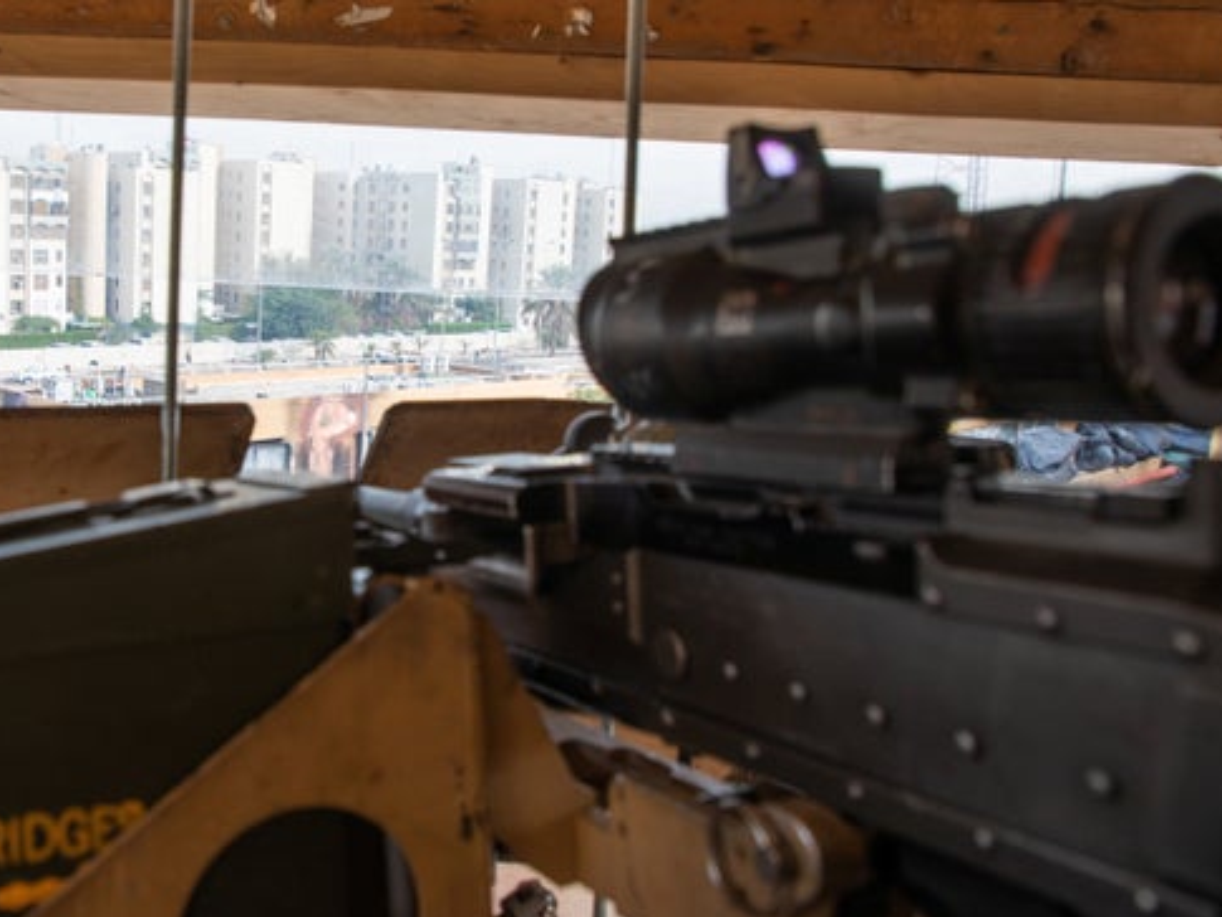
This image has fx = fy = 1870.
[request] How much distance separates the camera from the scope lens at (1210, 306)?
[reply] About 43 cm.
